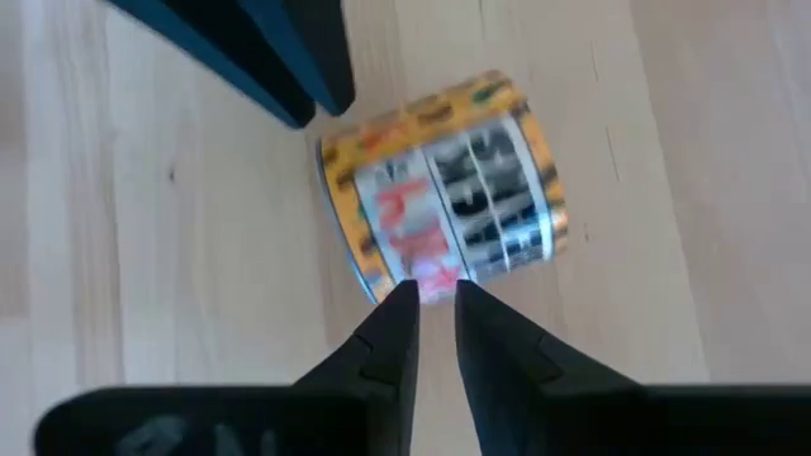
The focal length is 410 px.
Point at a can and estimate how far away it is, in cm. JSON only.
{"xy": [444, 189], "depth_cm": 10.8}
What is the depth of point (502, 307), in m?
0.085
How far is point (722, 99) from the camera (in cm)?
15.4
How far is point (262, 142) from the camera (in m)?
0.181
